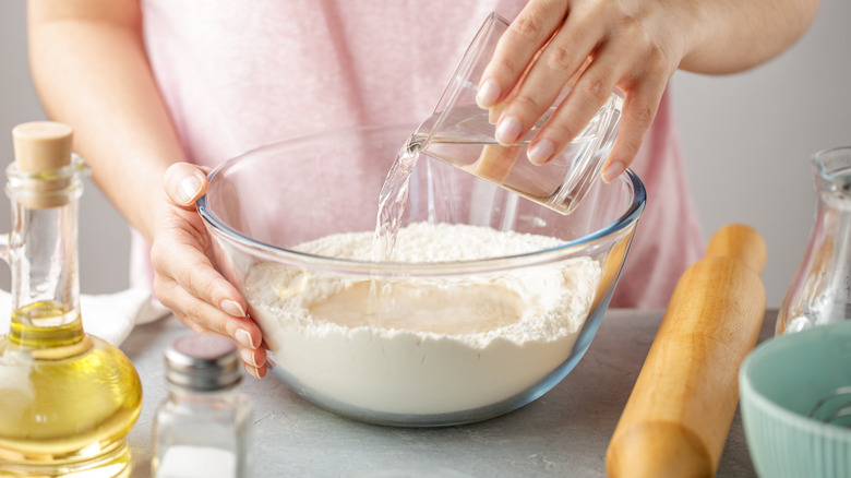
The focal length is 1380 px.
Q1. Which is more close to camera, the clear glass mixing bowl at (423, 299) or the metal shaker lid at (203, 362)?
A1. The metal shaker lid.

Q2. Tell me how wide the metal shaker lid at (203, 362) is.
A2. Roughly 35 millimeters.

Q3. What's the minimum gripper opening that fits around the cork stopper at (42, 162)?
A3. Roughly 28 millimeters.

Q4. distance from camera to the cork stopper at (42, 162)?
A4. Roughly 692 millimeters.

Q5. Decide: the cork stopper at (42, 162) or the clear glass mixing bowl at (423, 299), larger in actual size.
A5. The clear glass mixing bowl.

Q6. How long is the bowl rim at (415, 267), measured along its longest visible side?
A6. Roughly 235 millimeters.

